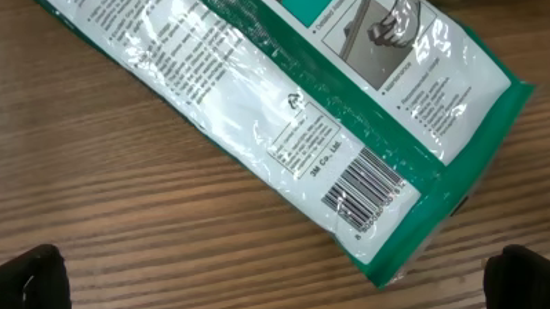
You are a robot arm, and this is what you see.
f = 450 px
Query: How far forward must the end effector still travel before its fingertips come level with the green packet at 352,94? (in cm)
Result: Approximately 13.5 centimetres
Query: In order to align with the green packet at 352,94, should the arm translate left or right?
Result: Right
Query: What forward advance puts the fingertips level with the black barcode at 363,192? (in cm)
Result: Approximately 11.8 centimetres
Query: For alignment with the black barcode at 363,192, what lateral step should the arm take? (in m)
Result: 0.042 metres to the right
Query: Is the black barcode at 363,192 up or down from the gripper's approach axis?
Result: Down
